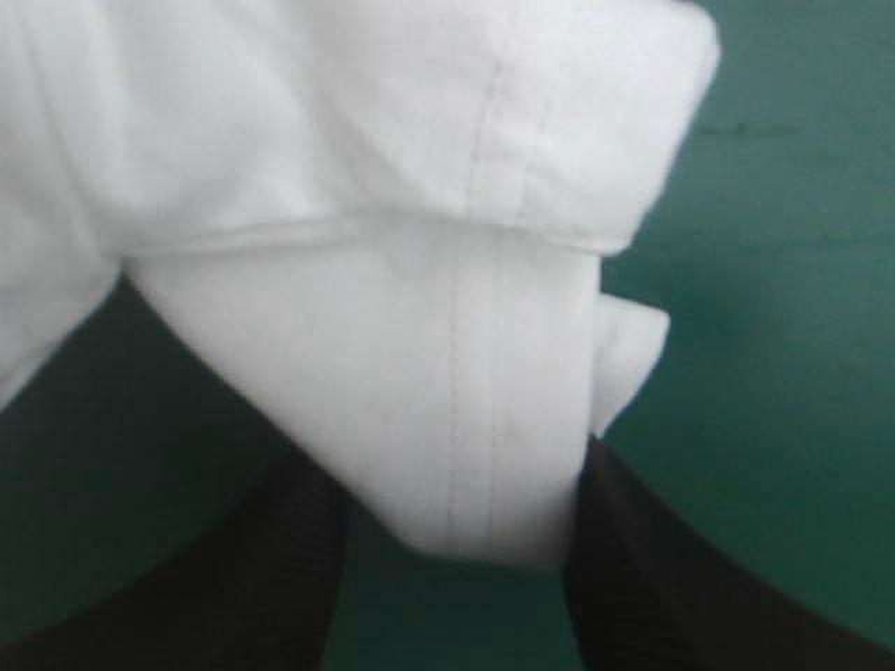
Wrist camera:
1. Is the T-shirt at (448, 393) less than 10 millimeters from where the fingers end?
No
